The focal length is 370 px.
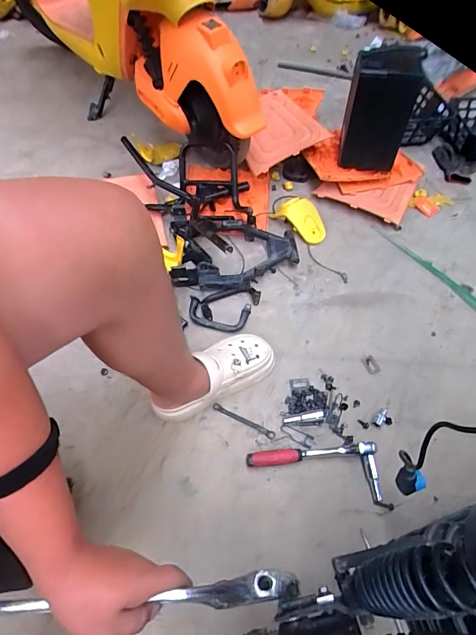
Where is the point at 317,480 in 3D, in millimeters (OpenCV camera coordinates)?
(150, 307, 699)

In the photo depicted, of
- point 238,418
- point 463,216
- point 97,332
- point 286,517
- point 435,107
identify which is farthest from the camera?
point 435,107

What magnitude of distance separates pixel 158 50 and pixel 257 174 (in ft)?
1.372

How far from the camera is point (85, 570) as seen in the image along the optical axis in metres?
0.334

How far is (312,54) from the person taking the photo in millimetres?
2111

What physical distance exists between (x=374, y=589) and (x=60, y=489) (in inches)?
11.53

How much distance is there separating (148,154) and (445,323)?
1.020 m

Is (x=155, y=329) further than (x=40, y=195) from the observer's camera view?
Yes

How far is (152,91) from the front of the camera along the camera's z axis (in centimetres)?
102.9

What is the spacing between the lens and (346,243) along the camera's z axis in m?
1.067

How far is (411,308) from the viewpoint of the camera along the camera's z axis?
93.8cm

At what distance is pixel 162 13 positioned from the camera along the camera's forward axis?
86.5 cm

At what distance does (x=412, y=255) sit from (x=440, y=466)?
0.593 m

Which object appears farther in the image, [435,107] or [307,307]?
[435,107]

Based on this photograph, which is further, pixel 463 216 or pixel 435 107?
pixel 435 107

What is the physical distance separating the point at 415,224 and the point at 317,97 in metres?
0.615

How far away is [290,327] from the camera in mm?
897

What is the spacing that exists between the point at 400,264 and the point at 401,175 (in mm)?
343

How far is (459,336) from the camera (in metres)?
0.870

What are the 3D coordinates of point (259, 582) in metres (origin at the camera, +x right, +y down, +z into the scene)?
(0.021, 0.263, 0.369)

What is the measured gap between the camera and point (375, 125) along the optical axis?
108.2cm

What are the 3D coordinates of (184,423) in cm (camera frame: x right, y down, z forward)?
(-11.0, 21.6, 75.5)

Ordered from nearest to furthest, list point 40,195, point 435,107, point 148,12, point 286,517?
point 40,195 < point 286,517 < point 148,12 < point 435,107
